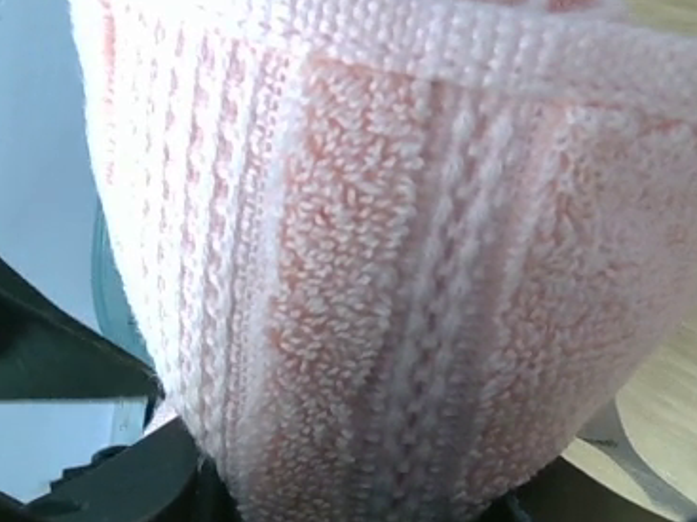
Q: Point [46, 38] and point [496, 177]: which one is nearer to the camera?
a: point [46, 38]
b: point [496, 177]
A: b: point [496, 177]
Q: point [10, 78] vs point [264, 312], which is further away
a: point [264, 312]
b: point [10, 78]
A: b: point [10, 78]
Q: Next: point [658, 141] or point [16, 162], which is closer to the camera?
a: point [16, 162]
b: point [658, 141]
A: b: point [658, 141]
Q: What depth would a depth sensor at the camera report for point [696, 238]?
a: 7.5cm
b: 24.3cm
c: 13.5cm
d: 4.1cm
A: a: 7.5cm
Q: How long would a straight line from point [46, 38] to point [496, 177] be?
a: 25.7cm
b: 43.4cm
c: 73.1cm
d: 15.3cm
A: c: 73.1cm
Q: Between point [658, 141] and point [10, 78], how far is it?
a: 73.8cm
b: 49.8cm
A: a: 73.8cm
